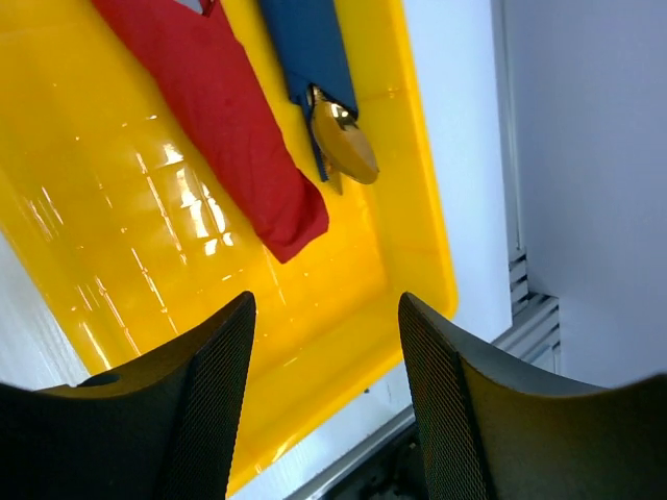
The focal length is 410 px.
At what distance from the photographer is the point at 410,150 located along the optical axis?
0.293 m

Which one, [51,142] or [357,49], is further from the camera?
[357,49]

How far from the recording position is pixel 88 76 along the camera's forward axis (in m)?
0.217

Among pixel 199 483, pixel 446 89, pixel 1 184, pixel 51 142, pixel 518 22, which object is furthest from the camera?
pixel 518 22

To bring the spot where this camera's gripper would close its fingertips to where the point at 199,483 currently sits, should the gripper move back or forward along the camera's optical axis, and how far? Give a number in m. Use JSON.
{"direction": "back", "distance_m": 0.063}

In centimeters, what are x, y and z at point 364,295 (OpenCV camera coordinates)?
(2.6, 3.7, 35.6)

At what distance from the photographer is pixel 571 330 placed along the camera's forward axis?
57.6 centimetres

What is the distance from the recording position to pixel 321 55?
275 millimetres

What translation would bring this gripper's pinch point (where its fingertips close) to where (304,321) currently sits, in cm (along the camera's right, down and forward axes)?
(-2.0, 3.7, 17.6)

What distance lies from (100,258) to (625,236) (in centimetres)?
53.3

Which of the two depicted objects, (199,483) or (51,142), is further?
(51,142)

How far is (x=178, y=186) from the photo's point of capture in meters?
0.254

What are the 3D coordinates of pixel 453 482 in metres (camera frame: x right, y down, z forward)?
(0.026, 0.050, 0.088)

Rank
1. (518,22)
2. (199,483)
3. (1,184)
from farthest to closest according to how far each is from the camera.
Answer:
(518,22), (1,184), (199,483)

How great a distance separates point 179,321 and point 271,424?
91mm

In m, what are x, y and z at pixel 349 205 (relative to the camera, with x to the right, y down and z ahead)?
(0.012, -0.038, 0.333)

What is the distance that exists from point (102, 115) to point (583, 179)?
1.648ft

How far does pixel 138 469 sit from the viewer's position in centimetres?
6.4

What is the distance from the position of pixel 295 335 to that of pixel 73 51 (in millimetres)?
229

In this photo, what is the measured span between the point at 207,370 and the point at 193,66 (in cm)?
18.8

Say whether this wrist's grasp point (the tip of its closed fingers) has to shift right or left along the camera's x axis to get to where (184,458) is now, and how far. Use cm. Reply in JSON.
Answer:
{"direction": "left", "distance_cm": 2.5}

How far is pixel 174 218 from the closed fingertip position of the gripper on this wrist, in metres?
0.149

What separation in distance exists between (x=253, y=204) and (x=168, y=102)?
0.242 feet

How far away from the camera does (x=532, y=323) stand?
53.8cm

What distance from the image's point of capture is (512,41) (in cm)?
45.8

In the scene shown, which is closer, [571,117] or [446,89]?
[446,89]

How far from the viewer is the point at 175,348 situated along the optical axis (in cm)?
9.3
